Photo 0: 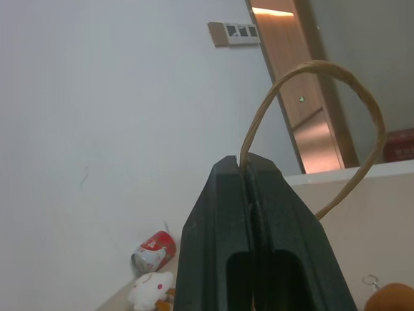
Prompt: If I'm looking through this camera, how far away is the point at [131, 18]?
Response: 807 millimetres

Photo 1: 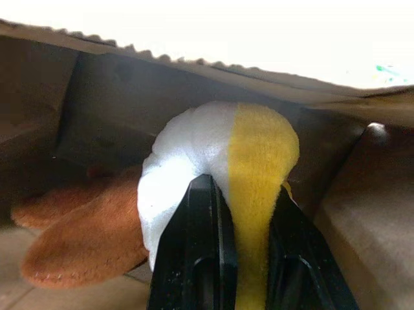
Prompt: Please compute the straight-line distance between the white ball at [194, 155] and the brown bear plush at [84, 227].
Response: 75 millimetres

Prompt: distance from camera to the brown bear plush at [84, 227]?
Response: 127 millimetres

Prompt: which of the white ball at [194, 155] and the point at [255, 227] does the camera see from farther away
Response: The white ball at [194, 155]

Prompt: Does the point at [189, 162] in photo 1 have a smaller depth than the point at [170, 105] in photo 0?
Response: Yes

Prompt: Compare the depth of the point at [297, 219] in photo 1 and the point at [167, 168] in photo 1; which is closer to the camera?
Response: The point at [297, 219] in photo 1

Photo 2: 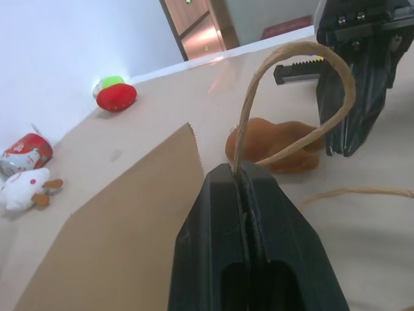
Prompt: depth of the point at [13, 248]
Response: 388 millimetres

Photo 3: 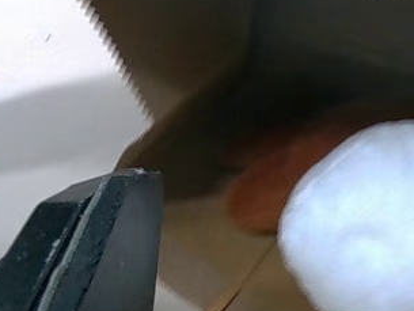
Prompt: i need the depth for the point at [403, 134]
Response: 165 millimetres

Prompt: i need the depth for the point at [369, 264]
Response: 150 millimetres

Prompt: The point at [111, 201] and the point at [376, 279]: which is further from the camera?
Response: The point at [376, 279]

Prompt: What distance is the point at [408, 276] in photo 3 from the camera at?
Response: 148 millimetres

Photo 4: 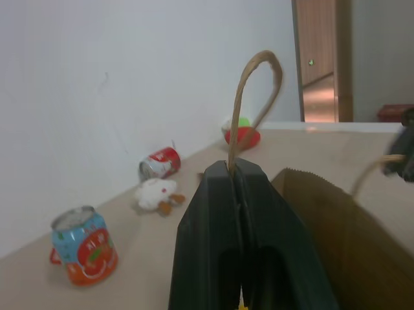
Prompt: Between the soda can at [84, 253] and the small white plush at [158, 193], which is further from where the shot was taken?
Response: The small white plush

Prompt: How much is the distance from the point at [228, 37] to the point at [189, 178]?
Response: 532 millimetres

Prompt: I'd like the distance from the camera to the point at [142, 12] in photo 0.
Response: 831 millimetres

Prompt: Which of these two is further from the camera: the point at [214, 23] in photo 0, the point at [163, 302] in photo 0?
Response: The point at [214, 23] in photo 0

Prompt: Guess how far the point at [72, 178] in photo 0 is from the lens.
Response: 600 millimetres

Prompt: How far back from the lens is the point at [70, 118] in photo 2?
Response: 725 millimetres

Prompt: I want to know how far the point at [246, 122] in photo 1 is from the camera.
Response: 78 millimetres

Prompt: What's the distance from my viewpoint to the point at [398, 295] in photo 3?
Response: 150 millimetres

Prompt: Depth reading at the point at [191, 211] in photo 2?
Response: 74 millimetres

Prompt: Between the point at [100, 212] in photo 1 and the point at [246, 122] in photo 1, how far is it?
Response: 91 millimetres

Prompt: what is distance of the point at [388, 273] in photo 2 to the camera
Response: 179 millimetres

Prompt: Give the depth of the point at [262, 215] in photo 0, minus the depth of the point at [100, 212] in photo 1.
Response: -64 millimetres

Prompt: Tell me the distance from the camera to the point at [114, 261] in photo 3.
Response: 72 millimetres

